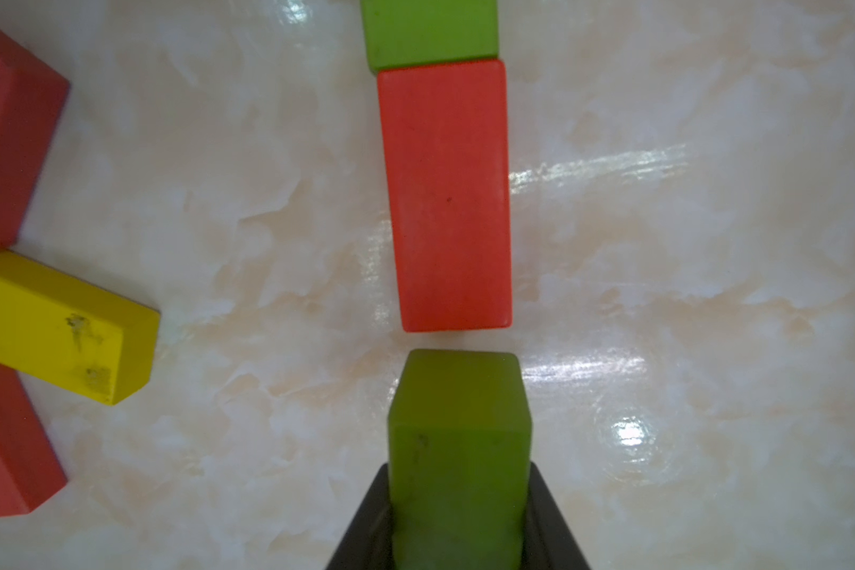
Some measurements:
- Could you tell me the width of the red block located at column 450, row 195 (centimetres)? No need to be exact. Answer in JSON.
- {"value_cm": 3}
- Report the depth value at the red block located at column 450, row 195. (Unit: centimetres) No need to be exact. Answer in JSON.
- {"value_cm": 9}
